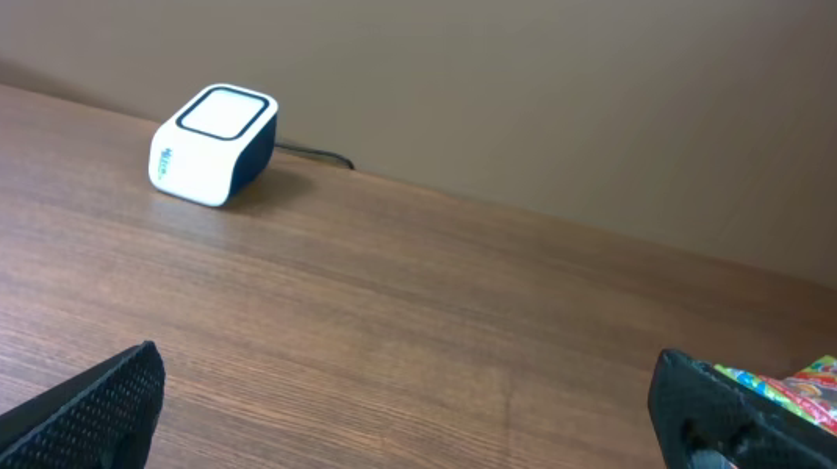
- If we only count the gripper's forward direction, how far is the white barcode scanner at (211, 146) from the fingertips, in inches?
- about 14.9 inches
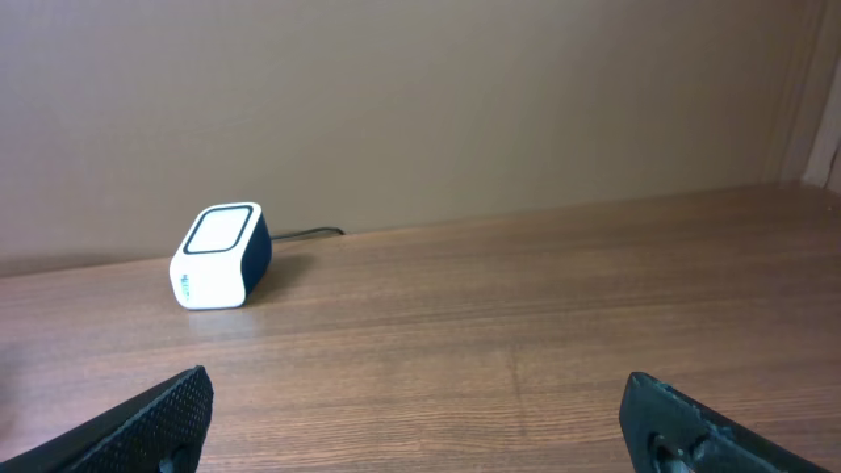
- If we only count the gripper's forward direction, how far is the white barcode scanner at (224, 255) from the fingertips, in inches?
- about 14.0 inches
